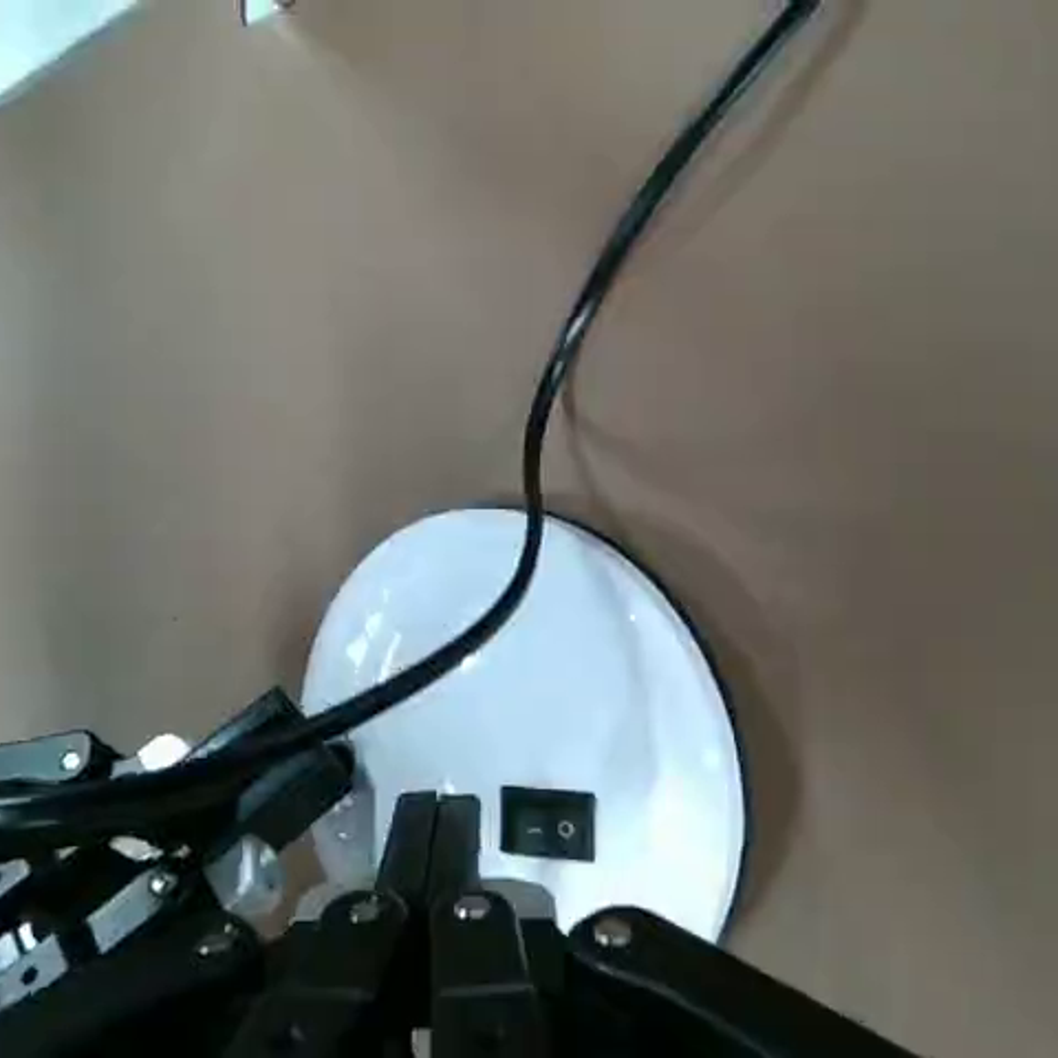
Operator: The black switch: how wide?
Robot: Approximately 17 millimeters.
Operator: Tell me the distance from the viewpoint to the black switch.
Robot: 214 millimeters.
